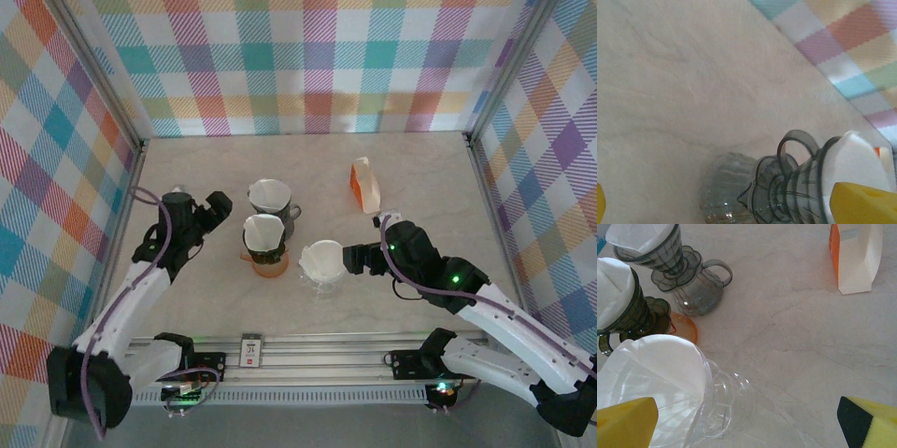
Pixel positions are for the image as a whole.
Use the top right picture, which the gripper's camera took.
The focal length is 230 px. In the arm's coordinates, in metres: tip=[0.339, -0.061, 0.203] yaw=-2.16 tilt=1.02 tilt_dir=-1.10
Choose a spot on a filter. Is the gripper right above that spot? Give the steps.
Filter: pixel (857, 164)
Where the gripper would land: (603, 198)
Offset right in the image ≈ 0.132 m
Offset up in the image ≈ 0.023 m
Image right, in the arm's axes = (cos(yaw), sin(yaw)) = (cos(-2.16), sin(-2.16)) = (-0.556, -0.831)
Image up, in the arm's axes = (-sin(yaw), cos(yaw)) = (0.831, -0.556)
Move = offset right · image right + offset up · image up = 0.132 · (-0.556, -0.831) + 0.023 · (0.831, -0.556) = (-0.054, -0.122) m
Goal = tip + move = (0.339, -0.061) + (-0.054, -0.122) = (0.285, -0.183) m
Distance to move = √((-0.054)² + (-0.122)²) = 0.133 m
Lined up (within 0.02 m)? 0.133 ≥ 0.02, so no
